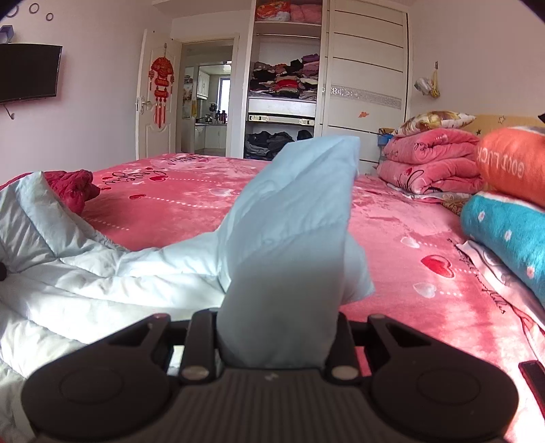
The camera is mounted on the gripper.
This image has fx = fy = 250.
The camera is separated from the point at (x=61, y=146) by 132 cm.
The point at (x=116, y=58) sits 155 cm from the camera.
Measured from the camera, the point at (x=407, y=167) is 100 cm away.
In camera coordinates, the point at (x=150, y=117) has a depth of 228 cm.
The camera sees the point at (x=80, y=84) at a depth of 129 cm.
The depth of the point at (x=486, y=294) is 34 cm.
